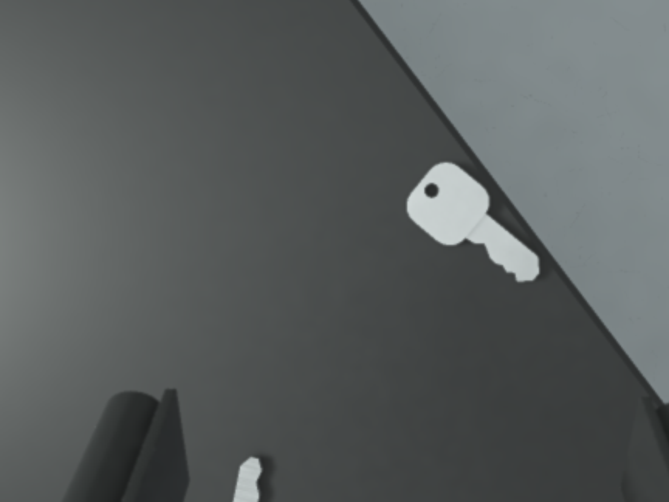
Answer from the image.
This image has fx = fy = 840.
- What depth would a depth sensor at the camera report for the key at pixel 466,219, in inches? Tell me briefly.
- That's 8.6 in.
- Is point 206,48 in excess of 16 in from the lens?
- Nope
- Is point 262,30 in excess of 4 in from the lens?
- Yep
- I'm trying to tell which is farther from the camera, point 600,209 or point 394,453. Tell me briefly.
- Point 600,209 is the more distant one.
- How far from the camera would you say point 42,295 is, in inches? Tell me briefly.
- I'd estimate 9.6 in.
